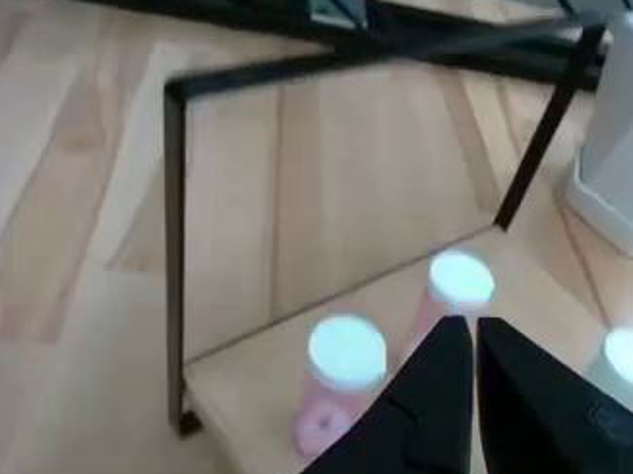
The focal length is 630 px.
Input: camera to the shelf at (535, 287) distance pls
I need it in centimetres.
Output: 33 centimetres.
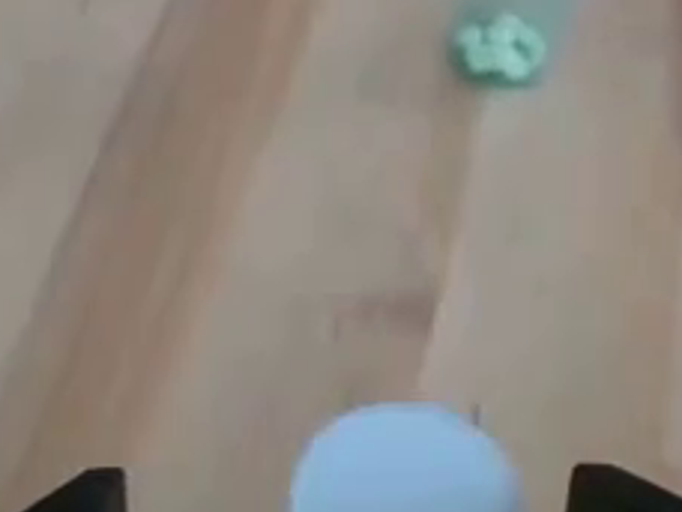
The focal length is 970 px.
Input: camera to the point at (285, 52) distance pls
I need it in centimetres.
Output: 22 centimetres.
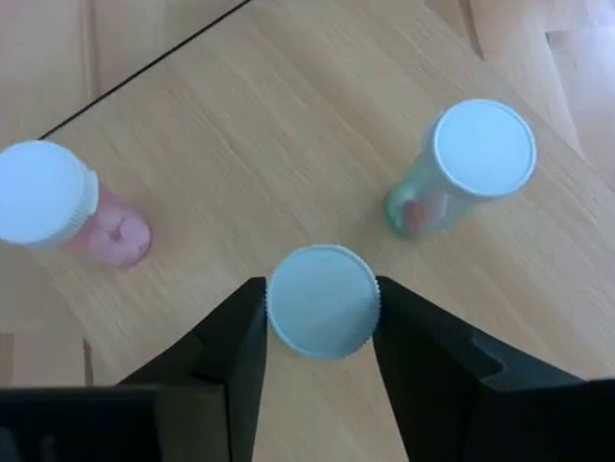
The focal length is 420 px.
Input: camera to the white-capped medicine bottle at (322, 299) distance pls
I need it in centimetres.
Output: 9 centimetres.
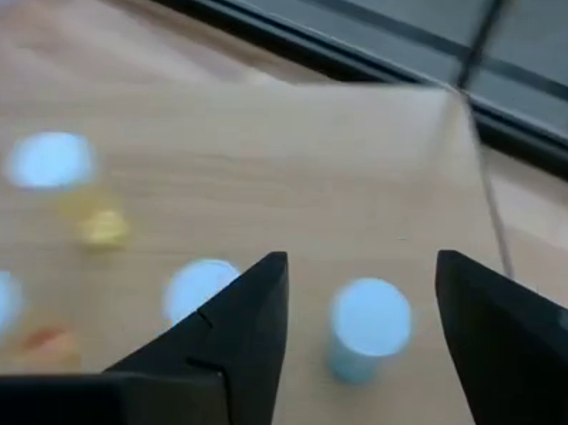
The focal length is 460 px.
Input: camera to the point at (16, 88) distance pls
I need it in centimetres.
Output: 29 centimetres.
